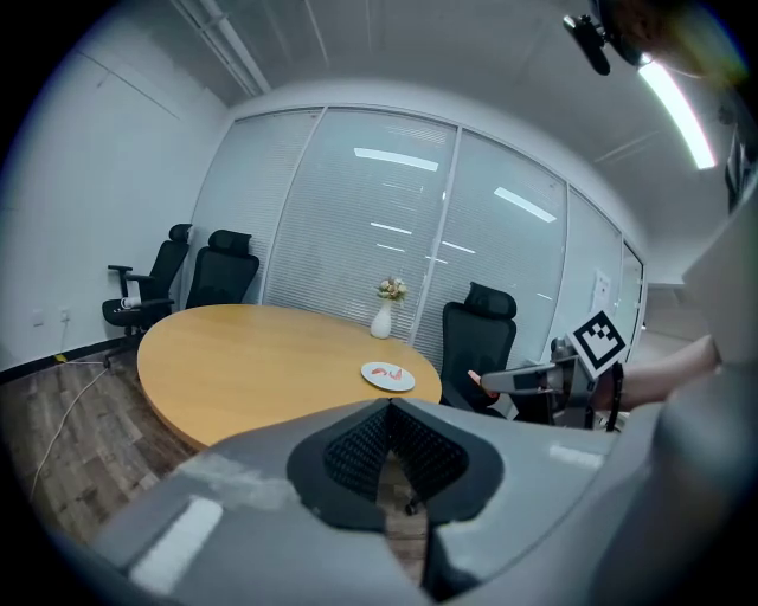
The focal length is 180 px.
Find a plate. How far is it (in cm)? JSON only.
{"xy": [387, 376], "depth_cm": 47.9}
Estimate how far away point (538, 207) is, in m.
1.007
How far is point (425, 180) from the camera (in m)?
1.027
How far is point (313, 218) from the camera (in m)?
1.082
